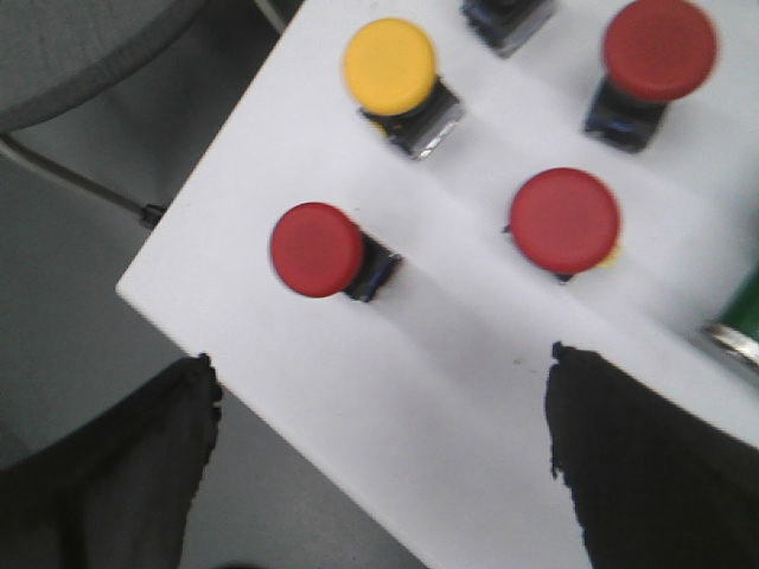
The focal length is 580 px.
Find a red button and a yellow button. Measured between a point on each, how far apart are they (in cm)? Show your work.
Red button: pixel (317, 243), depth ≈ 22.6 cm
Yellow button: pixel (388, 62), depth ≈ 22.4 cm
Difference across the image ≈ 7.5 cm
Depth difference = 22.6 - 22.4 = 0.2 cm
Straight-line distance = sqrt(difference across the image^2 + depth difference^2) = sqrt(7.5^2 + 0.2^2) = 7.5 cm
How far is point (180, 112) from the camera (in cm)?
121.0
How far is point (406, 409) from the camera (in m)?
0.286
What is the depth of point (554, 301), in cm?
27.4
